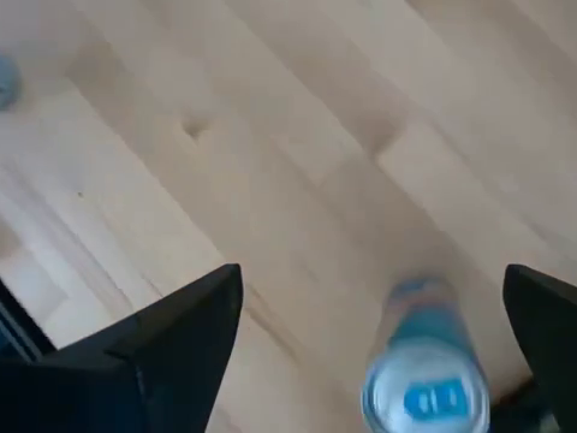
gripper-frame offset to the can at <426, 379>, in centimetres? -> 2.2 cm right, 5.9 cm down and 2.5 cm forward.
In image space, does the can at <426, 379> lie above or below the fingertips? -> Below.
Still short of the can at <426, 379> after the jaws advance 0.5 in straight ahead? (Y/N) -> Y.
